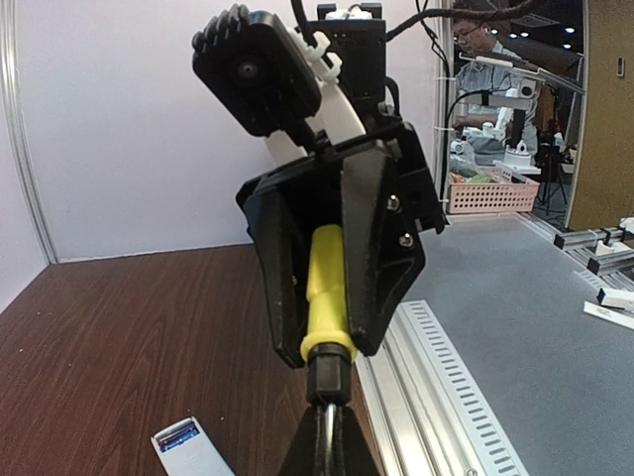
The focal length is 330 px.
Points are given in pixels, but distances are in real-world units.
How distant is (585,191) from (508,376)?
113.24 inches

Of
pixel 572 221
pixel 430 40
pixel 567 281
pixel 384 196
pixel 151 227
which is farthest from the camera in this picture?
pixel 572 221

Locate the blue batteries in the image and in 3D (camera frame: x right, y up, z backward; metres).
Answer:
(178, 434), at (-0.147, -0.186, -0.276)

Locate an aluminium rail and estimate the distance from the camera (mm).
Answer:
(446, 397), 321 mm

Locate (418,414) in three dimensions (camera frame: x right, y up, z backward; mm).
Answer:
(96, -171, -306)

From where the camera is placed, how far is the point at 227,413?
0.319 meters

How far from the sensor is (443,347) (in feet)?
1.284

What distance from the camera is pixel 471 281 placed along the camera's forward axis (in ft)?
1.720

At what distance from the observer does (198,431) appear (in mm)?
280

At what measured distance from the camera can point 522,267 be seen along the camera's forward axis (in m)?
0.549

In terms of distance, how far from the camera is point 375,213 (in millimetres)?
121

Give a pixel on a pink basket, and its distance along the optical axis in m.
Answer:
(490, 188), 0.770 m

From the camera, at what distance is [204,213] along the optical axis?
0.706 m

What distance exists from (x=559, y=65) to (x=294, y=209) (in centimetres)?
525.8

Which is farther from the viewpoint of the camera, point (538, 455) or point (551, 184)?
point (551, 184)

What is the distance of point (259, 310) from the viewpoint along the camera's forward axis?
0.486 metres

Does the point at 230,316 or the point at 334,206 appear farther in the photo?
the point at 230,316

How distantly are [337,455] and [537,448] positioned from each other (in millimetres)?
307

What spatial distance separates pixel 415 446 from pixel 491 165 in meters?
1.148

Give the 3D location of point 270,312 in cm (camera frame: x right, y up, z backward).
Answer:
(-1.9, -2.3, -11.6)

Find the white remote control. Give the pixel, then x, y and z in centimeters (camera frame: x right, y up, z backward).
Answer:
[193, 451], at (-12.4, -19.2, -25.8)
